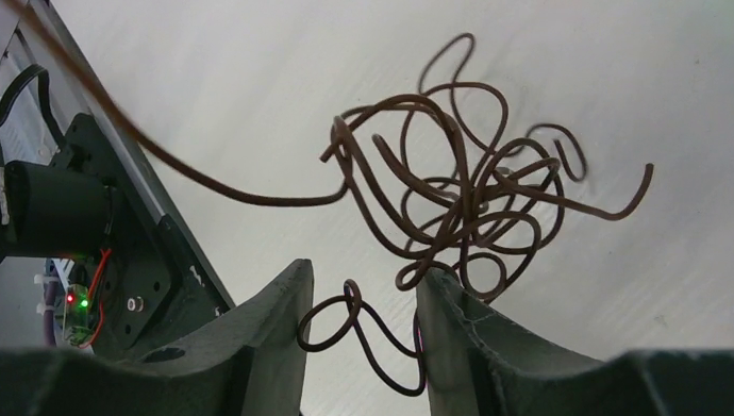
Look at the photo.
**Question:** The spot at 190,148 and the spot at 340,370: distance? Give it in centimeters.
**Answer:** 18.1 cm

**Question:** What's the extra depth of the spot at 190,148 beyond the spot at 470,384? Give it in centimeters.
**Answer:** 24.2 cm

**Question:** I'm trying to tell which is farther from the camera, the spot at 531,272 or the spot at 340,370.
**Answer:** the spot at 340,370

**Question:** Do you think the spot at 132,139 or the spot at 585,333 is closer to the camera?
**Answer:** the spot at 585,333

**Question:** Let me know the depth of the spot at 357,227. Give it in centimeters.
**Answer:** 22.9 cm

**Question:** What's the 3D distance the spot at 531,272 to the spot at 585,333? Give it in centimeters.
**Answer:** 2.9 cm

